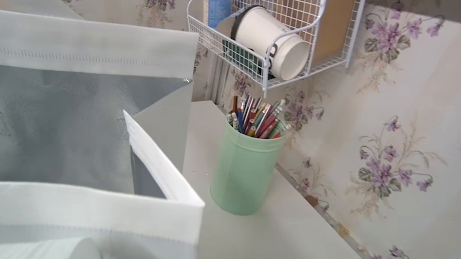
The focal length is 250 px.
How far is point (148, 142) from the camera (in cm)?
13.2
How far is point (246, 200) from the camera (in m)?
0.450
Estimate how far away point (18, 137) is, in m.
0.237
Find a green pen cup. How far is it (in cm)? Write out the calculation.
Location: (249, 155)
Opposite edges: (218, 164), (271, 177)
Span in pixels = √((271 − 218)² + (177 − 164)²) = 55 px
Real span ≈ 9.2 cm
Distance from the camera = focal length × real span / span in pixels = 250 × 9.2 / 55 = 41.8 cm
